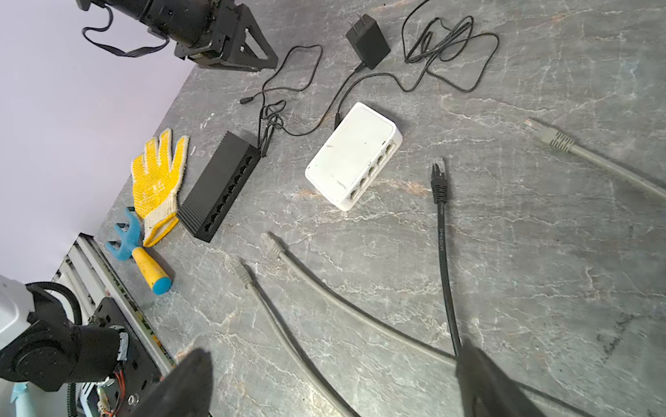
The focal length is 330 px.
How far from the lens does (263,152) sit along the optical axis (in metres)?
0.469

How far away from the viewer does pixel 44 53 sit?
54.7 cm

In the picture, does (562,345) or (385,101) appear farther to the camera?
(385,101)

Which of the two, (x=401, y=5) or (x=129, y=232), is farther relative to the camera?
(x=129, y=232)

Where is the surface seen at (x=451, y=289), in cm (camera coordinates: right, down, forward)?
(10.1, 6.3, 28.8)

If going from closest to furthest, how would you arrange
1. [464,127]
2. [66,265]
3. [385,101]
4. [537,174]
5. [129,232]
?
1. [537,174]
2. [464,127]
3. [385,101]
4. [129,232]
5. [66,265]

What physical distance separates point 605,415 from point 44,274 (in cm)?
85.9

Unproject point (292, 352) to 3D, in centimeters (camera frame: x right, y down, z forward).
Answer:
(-3.9, 12.9, 33.9)

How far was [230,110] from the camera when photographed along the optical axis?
0.554 m

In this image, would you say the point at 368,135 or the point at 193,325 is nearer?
the point at 368,135

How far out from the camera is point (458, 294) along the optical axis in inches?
11.19

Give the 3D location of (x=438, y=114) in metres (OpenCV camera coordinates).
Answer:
(0.112, -0.094, 0.345)

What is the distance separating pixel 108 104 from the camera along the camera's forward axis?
0.638 metres

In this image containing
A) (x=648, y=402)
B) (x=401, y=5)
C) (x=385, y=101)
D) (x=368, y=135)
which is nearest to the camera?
(x=648, y=402)

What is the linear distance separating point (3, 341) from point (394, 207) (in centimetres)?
42.5

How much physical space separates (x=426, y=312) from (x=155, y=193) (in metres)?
0.488

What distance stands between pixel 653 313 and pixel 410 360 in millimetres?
167

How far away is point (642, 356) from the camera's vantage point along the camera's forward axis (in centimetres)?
21.8

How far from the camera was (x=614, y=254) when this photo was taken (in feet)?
0.783

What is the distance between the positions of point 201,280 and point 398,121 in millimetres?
321

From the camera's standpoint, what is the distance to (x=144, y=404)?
7.4cm

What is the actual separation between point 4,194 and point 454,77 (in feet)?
2.447

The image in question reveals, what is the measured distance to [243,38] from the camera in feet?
1.248
